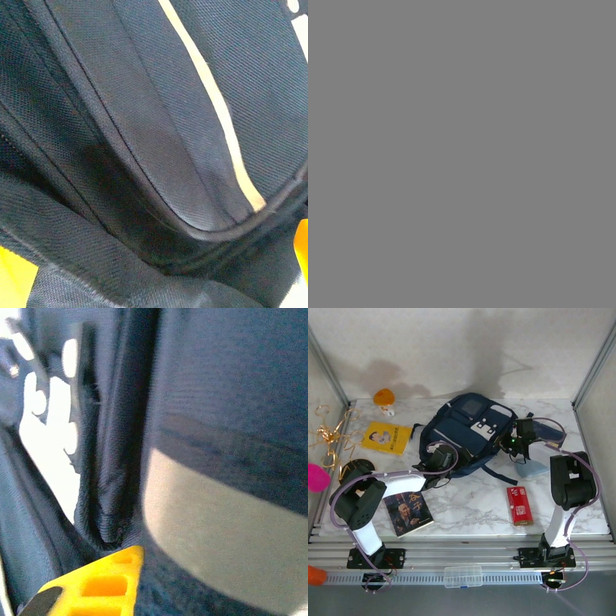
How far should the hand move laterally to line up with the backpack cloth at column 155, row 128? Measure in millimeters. left by 7 mm
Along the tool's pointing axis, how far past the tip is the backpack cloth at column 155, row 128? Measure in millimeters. around 32 mm
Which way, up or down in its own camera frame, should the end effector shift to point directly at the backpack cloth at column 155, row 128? up
